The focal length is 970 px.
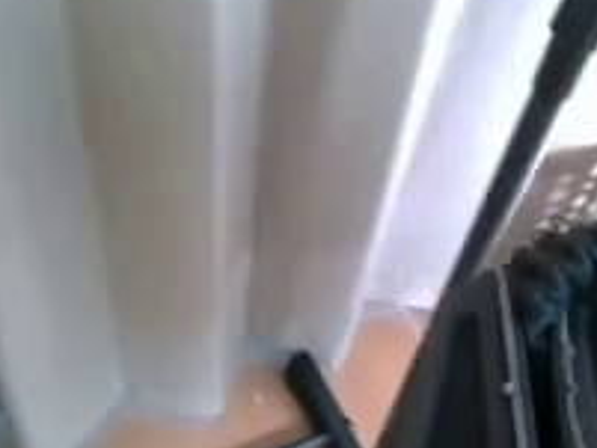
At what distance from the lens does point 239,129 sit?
2.816 ft

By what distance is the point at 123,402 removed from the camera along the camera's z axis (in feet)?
4.033

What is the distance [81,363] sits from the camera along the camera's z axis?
1.062m

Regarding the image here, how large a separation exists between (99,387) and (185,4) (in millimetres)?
587

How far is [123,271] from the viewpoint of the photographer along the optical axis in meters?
0.983

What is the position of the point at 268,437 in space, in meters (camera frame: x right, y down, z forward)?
(-0.038, 0.285, 1.284)

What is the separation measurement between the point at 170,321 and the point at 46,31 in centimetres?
44.6

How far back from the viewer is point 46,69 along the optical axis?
708 millimetres

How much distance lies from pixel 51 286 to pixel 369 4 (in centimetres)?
37.4

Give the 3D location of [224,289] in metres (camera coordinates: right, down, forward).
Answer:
(-0.073, 0.069, 1.021)

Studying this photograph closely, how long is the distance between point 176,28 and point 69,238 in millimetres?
258

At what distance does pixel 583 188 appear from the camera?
1220 millimetres

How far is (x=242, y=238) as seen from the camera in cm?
104.2

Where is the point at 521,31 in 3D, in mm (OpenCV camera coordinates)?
(221, -189, 962)

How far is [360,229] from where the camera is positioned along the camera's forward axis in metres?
1.068

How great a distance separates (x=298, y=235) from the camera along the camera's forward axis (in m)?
1.089
